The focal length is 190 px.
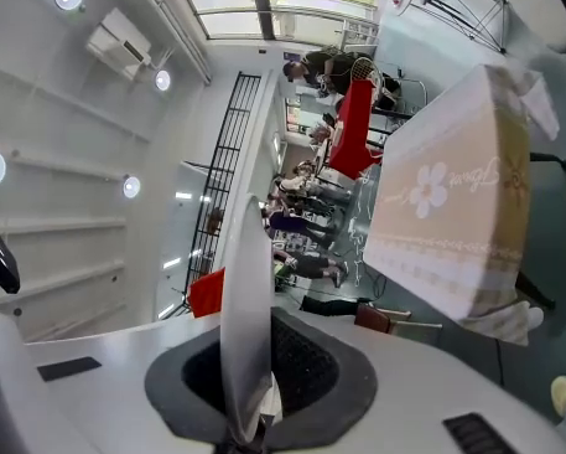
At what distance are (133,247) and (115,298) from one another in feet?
6.899

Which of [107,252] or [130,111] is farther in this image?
[107,252]

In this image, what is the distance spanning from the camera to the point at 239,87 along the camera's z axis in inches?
188.60

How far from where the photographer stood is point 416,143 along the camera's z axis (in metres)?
0.569

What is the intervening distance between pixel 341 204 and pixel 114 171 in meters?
5.966

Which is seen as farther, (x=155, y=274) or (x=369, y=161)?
(x=155, y=274)

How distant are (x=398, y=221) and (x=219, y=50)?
6.109 m

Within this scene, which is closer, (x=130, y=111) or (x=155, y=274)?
(x=130, y=111)

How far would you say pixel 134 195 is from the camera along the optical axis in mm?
3749

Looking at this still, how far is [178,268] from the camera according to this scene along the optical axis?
7977 mm

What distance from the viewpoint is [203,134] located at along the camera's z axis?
5122 mm

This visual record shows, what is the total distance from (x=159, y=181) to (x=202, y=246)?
8.374ft

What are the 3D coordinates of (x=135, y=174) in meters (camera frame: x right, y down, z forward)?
(-4.605, -1.628, 4.719)

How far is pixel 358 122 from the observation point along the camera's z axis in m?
1.438

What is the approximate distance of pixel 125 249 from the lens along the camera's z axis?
529.1 centimetres

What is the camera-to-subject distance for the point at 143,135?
14.538 ft

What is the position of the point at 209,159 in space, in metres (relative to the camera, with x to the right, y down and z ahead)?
(-2.249, -2.092, 5.298)

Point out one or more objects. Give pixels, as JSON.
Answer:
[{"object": "red watermelon", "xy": [207, 292]}, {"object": "table", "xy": [451, 202]}, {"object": "plate", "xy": [244, 278]}]
